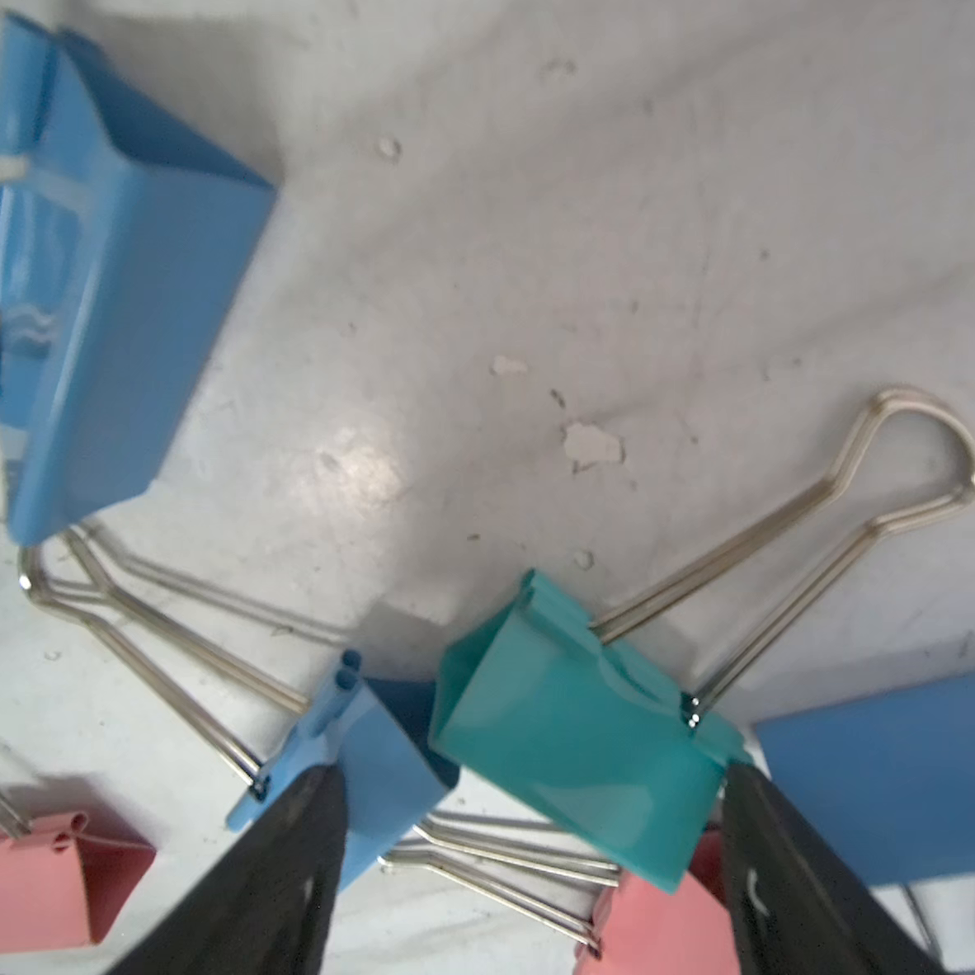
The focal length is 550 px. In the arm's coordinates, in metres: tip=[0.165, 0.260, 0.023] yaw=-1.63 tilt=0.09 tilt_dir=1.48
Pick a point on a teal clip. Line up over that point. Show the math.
Teal clip: pixel (576, 738)
Going straight down, the gripper lands at: (542, 742)
Offset right in the picture ≈ 0.006 m
Offset up in the picture ≈ 0.015 m
Picture right, in the arm's axes = (cos(yaw), sin(yaw)) = (cos(-1.63), sin(-1.63)) = (-0.059, -0.998)
Picture up, in the arm's axes = (-sin(yaw), cos(yaw)) = (0.998, -0.059)
Move = offset right · picture right + offset up · picture up = 0.006 · (-0.059, -0.998) + 0.015 · (0.998, -0.059) = (0.015, -0.007) m
Goal = tip + move = (0.165, 0.260) + (0.015, -0.007) = (0.180, 0.253) m
Length of the move = √(0.015² + (-0.007)²) = 0.017 m
Already lined up (within 0.02 m)? 0.017 < 0.02, so yes
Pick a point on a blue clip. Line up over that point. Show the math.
Blue clip: pixel (378, 757)
Going straight down, the gripper lands at: (542, 742)
Offset right in the picture ≈ -0.025 m
Offset up in the picture ≈ 0.012 m (as if seen from straight overhead; perspective puts the point's pixel below the landing spot)
Picture right, in the arm's axes = (cos(yaw), sin(yaw)) = (cos(-1.63), sin(-1.63)) = (-0.059, -0.998)
Picture up, in the arm's axes = (-sin(yaw), cos(yaw)) = (0.998, -0.059)
Move = offset right · picture right + offset up · picture up = -0.025 · (-0.059, -0.998) + 0.012 · (0.998, -0.059) = (0.013, 0.024) m
Goal = tip + move = (0.165, 0.260) + (0.013, 0.024) = (0.178, 0.284) m
Length of the move = √(0.013² + 0.024²) = 0.027 m
Already lined up (within 0.02 m)? 0.027 ≥ 0.02, so no
